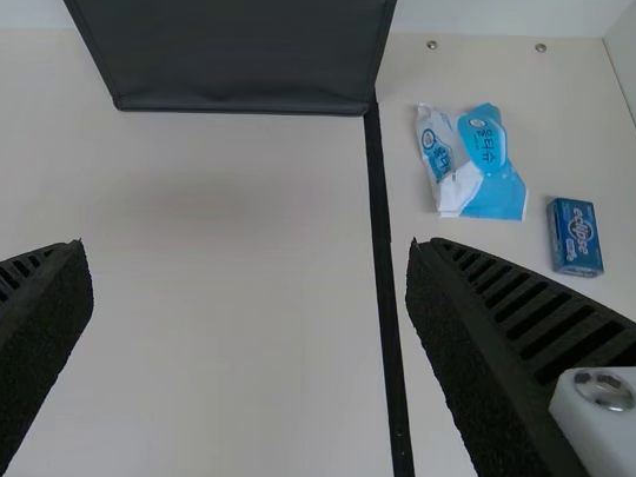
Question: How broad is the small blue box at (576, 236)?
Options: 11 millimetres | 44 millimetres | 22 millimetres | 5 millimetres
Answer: 44 millimetres

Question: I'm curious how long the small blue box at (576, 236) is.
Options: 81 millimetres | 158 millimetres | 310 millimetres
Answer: 81 millimetres

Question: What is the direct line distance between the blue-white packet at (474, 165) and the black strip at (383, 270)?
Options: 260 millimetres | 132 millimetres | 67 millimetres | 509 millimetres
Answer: 132 millimetres

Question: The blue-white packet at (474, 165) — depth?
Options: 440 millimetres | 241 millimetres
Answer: 440 millimetres

